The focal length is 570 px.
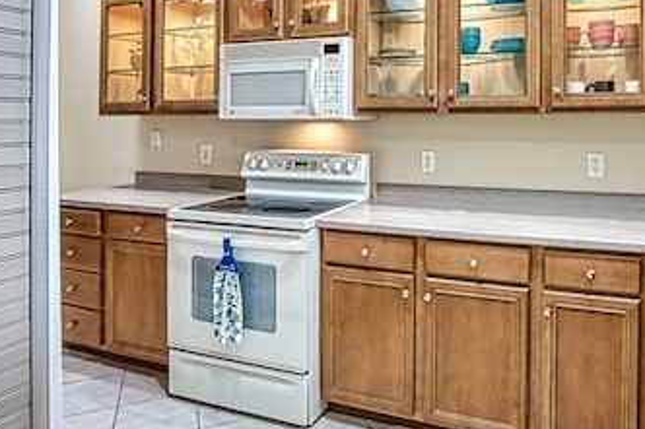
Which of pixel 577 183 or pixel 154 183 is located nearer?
pixel 577 183

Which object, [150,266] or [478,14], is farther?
[150,266]

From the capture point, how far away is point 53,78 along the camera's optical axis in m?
1.30

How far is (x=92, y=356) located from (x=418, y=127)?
2281 mm

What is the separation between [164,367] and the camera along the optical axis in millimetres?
3345

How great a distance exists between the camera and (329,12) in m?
2.81

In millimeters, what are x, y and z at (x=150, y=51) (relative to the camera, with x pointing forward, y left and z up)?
(3367, 951, 941)

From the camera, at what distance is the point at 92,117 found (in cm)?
421

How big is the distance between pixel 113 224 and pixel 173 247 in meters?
0.53

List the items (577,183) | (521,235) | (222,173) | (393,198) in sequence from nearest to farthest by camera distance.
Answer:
(521,235) < (577,183) < (393,198) < (222,173)

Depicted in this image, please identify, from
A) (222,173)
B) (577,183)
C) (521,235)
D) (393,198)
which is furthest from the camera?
(222,173)

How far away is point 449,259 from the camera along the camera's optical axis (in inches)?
89.8

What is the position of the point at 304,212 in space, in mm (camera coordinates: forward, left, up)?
(2767, 70, 19)

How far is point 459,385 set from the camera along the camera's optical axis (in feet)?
7.66

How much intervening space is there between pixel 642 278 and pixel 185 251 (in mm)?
1997

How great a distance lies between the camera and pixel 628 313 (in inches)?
75.8

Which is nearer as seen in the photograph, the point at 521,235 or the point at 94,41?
the point at 521,235

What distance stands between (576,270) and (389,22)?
147cm

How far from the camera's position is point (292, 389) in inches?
103

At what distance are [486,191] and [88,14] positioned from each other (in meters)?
3.05

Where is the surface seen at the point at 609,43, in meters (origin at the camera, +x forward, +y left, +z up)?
(2.17, -1.21, 0.72)

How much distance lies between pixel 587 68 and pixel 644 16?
1.01 ft

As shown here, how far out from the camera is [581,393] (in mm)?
2071
